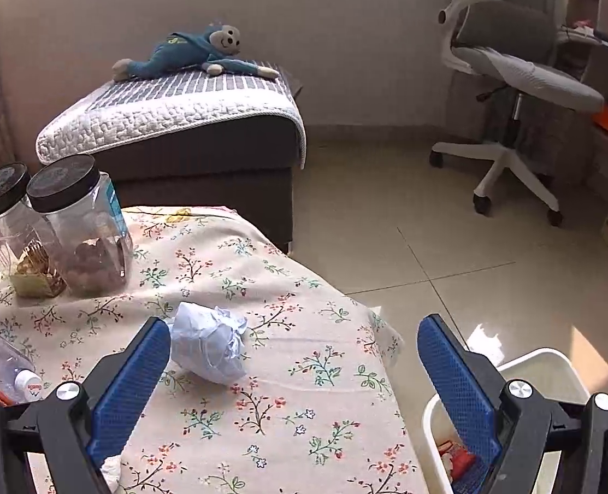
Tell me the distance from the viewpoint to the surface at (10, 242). About 28.7 cm.
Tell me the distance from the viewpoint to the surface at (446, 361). About 9.3 cm.
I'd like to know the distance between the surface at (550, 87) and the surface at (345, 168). About 75.9 cm.
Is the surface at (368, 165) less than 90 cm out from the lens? No.
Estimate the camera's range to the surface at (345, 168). About 118.1 cm.
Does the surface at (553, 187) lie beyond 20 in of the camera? Yes.
